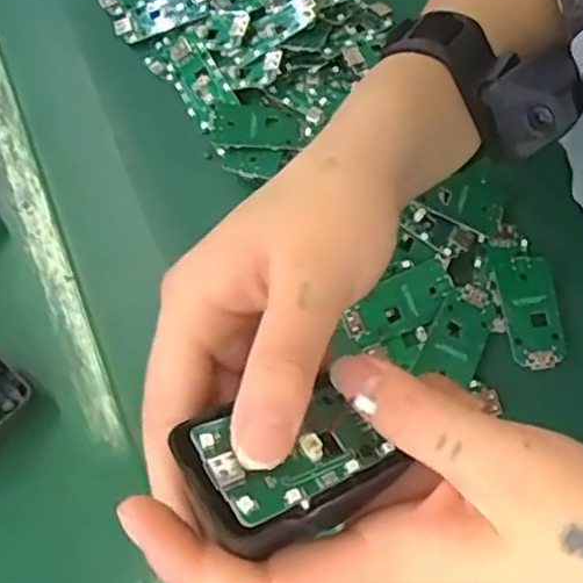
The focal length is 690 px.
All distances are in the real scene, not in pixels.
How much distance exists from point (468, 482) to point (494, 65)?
7.03 inches

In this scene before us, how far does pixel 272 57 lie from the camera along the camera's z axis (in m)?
0.43

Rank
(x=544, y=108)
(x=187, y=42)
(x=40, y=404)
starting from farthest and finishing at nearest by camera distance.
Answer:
1. (x=187, y=42)
2. (x=40, y=404)
3. (x=544, y=108)

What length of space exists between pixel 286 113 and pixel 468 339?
18.1 centimetres

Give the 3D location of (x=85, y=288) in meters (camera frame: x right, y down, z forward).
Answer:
(-0.122, -0.003, 0.432)

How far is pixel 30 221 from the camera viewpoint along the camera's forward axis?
450mm

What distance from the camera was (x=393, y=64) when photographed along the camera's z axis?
0.27 m

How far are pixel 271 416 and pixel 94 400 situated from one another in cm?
25.2

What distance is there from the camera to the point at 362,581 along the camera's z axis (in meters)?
0.19

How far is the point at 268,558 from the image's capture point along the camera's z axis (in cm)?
19.0

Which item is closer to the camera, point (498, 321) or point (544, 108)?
point (544, 108)

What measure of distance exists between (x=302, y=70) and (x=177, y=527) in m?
0.32

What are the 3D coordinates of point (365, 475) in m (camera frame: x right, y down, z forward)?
(0.022, 0.053, 0.203)

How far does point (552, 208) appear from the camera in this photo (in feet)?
1.26

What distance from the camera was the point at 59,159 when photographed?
0.43 m

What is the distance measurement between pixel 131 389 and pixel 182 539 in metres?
0.25

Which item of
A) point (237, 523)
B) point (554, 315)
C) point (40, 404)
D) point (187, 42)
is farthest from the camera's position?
point (187, 42)

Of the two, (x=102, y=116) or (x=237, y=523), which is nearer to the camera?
(x=237, y=523)

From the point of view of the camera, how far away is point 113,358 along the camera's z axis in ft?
1.41

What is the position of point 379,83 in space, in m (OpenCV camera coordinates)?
(0.035, -0.084, 0.271)

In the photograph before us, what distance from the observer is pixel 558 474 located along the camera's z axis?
7.24 inches

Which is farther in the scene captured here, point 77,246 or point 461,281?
point 77,246

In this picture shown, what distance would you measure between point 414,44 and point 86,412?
27.7cm
